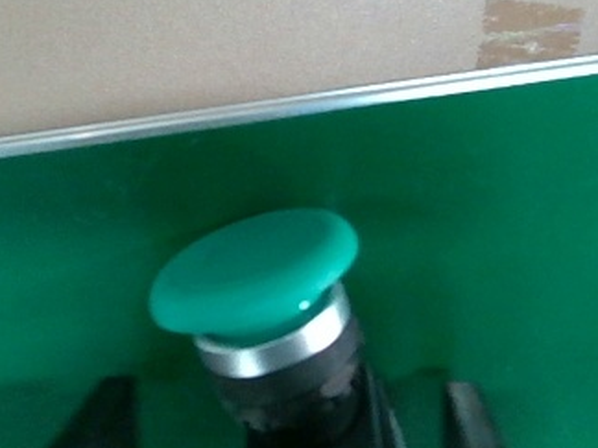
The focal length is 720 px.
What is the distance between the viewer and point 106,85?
0.701 ft

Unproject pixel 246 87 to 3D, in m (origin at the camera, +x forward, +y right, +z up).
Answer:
(0.212, -0.016, 0.041)

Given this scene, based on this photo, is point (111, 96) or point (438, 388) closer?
point (438, 388)

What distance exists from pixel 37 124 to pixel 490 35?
0.138 metres

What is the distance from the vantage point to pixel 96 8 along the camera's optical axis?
0.680 ft

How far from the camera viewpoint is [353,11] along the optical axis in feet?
0.670

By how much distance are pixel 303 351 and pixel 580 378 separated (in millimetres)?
65

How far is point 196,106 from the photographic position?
0.214m

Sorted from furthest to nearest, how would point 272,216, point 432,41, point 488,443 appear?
point 432,41 > point 272,216 > point 488,443

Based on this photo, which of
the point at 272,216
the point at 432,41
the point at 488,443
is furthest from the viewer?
the point at 432,41

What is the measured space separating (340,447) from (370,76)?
0.365 feet

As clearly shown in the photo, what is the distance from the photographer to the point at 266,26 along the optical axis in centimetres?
20.7

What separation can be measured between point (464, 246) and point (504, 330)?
0.021 metres

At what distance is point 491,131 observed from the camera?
0.143 m

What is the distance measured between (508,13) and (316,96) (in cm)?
6.2

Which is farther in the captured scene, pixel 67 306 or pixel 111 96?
pixel 111 96

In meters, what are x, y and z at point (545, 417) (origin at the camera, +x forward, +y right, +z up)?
(0.158, 0.054, -0.042)

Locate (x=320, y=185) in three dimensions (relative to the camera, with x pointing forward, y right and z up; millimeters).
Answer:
(147, 5, 8)

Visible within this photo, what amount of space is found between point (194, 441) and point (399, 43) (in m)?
0.121

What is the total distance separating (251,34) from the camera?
0.680ft

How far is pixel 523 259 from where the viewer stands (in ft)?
0.490

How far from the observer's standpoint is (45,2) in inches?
8.17
